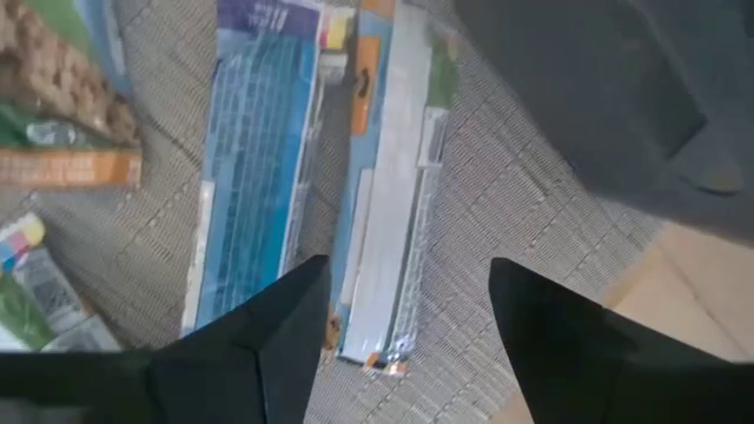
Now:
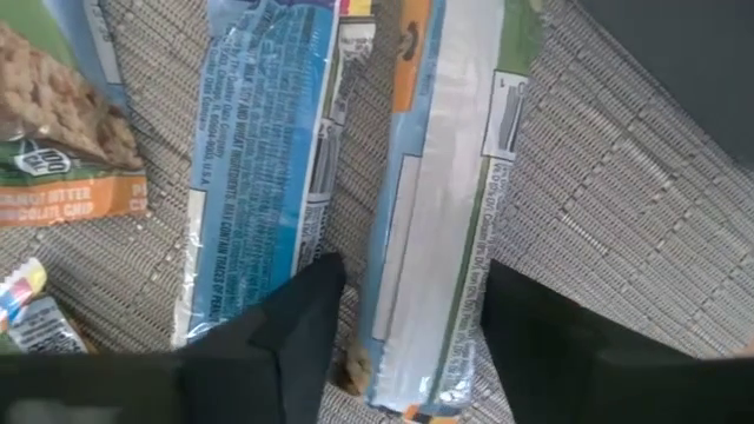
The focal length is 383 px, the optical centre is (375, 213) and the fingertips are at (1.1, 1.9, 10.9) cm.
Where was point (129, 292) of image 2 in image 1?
[113, 250]
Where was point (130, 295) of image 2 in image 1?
[113, 253]
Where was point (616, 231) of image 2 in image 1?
[504, 230]
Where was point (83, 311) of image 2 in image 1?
[67, 264]
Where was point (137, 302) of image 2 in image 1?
[119, 259]
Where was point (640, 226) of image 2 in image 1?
[521, 227]
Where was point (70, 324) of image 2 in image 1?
[61, 272]
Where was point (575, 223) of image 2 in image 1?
[476, 221]
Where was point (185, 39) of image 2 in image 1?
[185, 46]
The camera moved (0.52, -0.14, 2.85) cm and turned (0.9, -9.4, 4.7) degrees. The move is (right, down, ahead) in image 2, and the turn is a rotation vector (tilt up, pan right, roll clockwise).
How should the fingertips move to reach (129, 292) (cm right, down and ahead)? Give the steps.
In image 1: (113, 250)
Lens distortion: small
Corrected for the turn = (113, 250) rotated by (-0.9, 9.4, -4.7) degrees = (200, 270)
Disparity in x = 200 - 129 = 71 px
Pixels from centre = 200 - 375 = -175 px
Depth = (focal length * move right - pixels from centre * move ahead) / disparity = (383 * 0.52 - (-175) * 2.85) / 71 = (199.16 - (-498.75)) / 71 = 697.91 / 71 = 9.8 cm
Right of the camera = (x - centre x) * depth / focal length = (129 - 375) * 9.8 / 383 = -6.3 cm
Down from the camera = (y - centre y) * depth / focal length = (292 - 213) * 9.8 / 383 = 2.0 cm
Offset = (right, down, depth) - fingertips = (-6.3, 2.0, 9.8) - (1.1, 1.9, 10.9) = (-7.4, 0.1, -1.1) cm
Between the fingers? no
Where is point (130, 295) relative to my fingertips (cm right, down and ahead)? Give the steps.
In image 1: (113, 253)
Lens distortion: small
Corrected for the turn = (113, 253) rotated by (-0.9, 9.4, -4.7) degrees = (200, 272)
Disparity in x = 200 - 130 = 70 px
Pixels from centre = 200 - 375 = -175 px
Depth = (focal length * move right - pixels from centre * move ahead) / disparity = (383 * 0.52 - (-175) * 2.85) / 70 = (199.16 - (-498.75)) / 70 = 697.91 / 70 = 10.0 cm
Right of the camera = (x - centre x) * depth / focal length = (130 - 375) * 10.0 / 383 = -6.4 cm
Down from the camera = (y - centre y) * depth / focal length = (295 - 213) * 10.0 / 383 = 2.1 cm
Offset = (right, down, depth) - fingertips = (-6.4, 2.1, 10.0) - (1.1, 1.9, 10.9) = (-7.5, 0.2, -0.9) cm
Between the fingers? no
